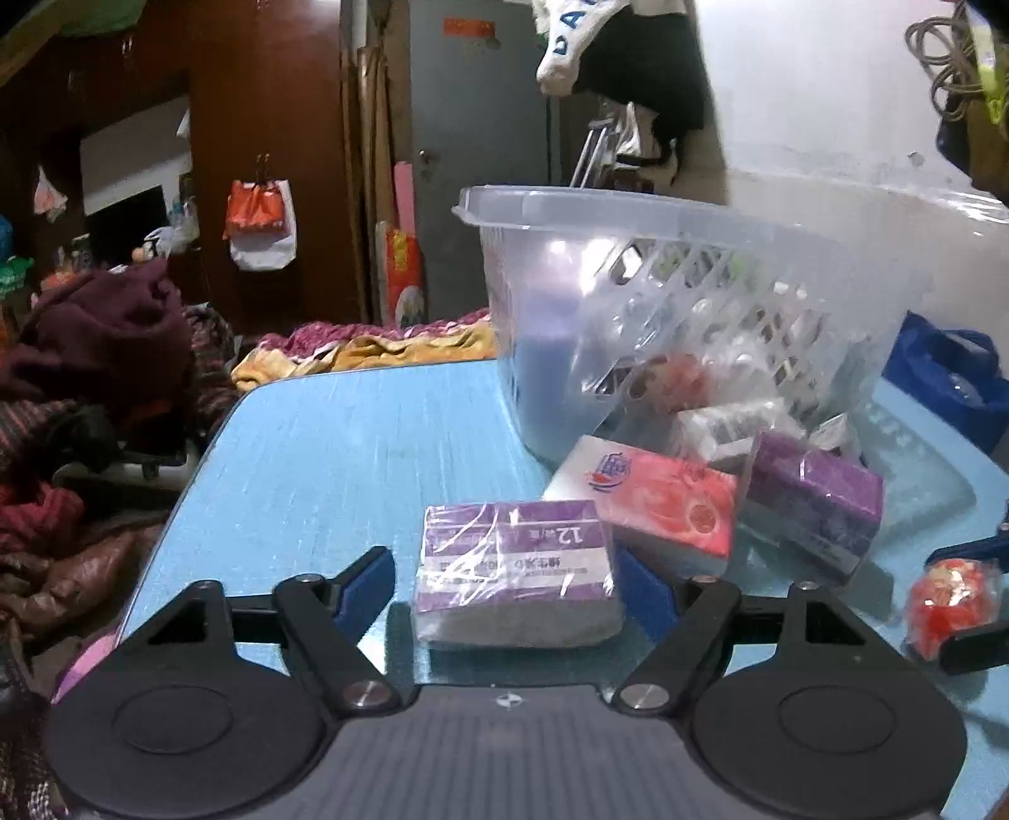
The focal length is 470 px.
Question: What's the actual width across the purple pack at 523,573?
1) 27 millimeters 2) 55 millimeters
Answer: 2) 55 millimeters

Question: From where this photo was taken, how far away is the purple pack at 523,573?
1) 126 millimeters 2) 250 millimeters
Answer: 1) 126 millimeters

